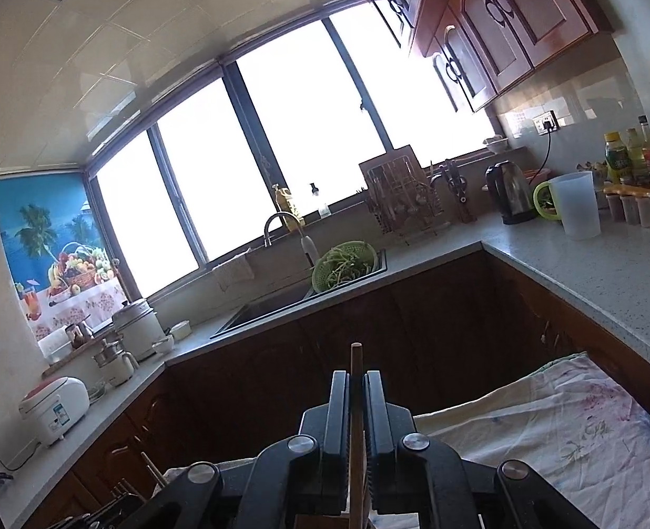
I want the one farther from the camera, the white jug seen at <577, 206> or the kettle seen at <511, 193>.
kettle
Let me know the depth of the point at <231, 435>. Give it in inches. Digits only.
52.8
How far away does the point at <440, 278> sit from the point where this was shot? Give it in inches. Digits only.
41.3
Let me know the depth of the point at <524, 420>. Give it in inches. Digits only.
12.4
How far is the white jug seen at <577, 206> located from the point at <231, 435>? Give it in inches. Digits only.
63.4
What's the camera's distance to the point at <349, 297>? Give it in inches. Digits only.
43.9
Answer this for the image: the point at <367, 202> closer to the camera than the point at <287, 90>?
Yes
